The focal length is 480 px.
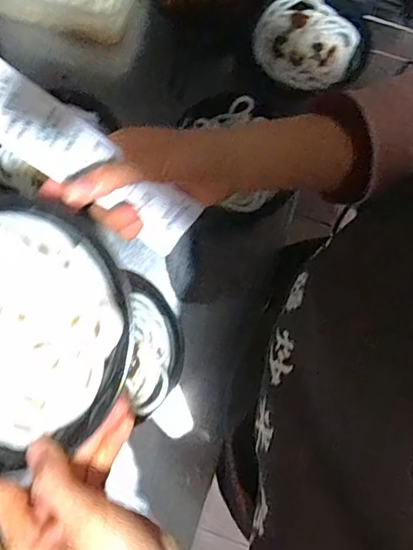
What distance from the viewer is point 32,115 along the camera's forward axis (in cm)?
34.3

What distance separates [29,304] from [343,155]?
256mm

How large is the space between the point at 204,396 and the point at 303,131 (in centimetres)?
39.8

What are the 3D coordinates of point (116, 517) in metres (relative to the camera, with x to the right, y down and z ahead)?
(-0.054, 0.134, 0.301)

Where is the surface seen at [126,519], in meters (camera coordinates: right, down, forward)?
(-0.049, 0.137, 0.304)

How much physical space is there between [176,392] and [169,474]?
0.305 ft

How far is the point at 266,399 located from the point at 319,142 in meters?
0.19

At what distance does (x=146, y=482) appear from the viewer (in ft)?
2.05

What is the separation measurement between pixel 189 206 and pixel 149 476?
0.39m

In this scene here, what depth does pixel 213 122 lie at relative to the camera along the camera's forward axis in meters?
0.64

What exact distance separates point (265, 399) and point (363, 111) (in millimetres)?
227

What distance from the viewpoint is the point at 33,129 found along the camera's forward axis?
0.35 metres

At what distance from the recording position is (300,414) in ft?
0.95

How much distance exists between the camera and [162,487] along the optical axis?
63.0 centimetres

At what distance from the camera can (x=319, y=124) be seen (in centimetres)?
37.0

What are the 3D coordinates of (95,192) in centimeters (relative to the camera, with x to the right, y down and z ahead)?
(-7.5, -5.6, 30.8)

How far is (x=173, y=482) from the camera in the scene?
638 millimetres

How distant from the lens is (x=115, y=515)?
301 millimetres
